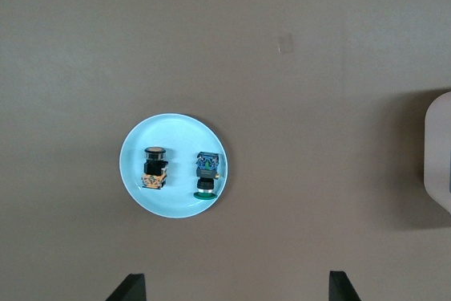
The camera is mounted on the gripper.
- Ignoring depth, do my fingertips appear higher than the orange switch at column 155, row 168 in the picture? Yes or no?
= no
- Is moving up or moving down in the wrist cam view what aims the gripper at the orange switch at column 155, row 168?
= up
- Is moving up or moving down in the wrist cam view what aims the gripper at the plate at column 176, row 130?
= up
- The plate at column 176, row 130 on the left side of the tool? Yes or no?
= yes
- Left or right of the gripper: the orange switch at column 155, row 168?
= left
